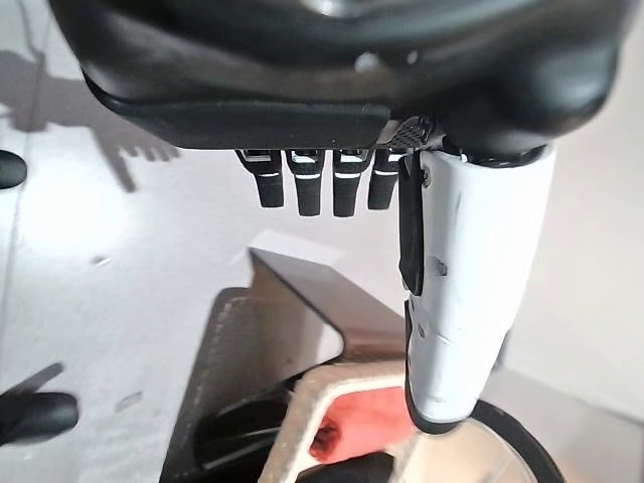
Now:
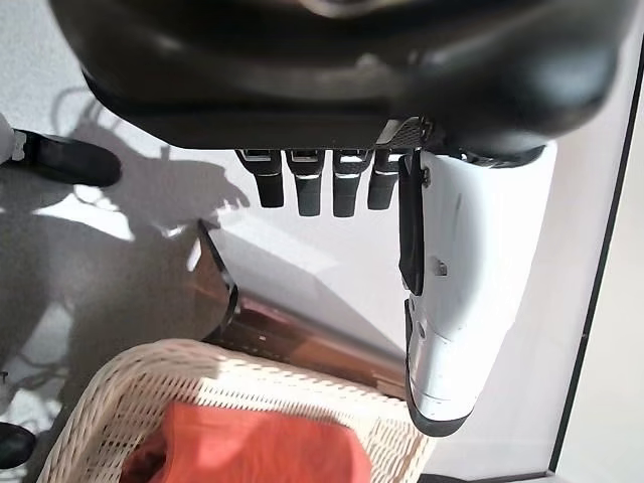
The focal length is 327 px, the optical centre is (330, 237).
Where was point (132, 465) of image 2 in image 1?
[320, 431]
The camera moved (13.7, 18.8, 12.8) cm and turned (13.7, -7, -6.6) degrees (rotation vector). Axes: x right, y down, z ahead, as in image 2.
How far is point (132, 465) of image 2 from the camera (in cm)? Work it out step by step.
Same point in image 1: (320, 431)
Lens distortion: small
With the camera's turn undone = (320, 431) rotated by (-13.7, 7, 6.6) degrees = (330, 556)
Shift in x = 330 - 132 = 198 px
Pixels from centre = 330 - 330 = 0 px
Depth = (focal length · move right - pixels from centre · move ahead) / shift = (327 · 13.7 - 0 · 12.8) / 198 = (4479.9 - 0) / 198 = 4479.9 / 198 = 22.6 cm
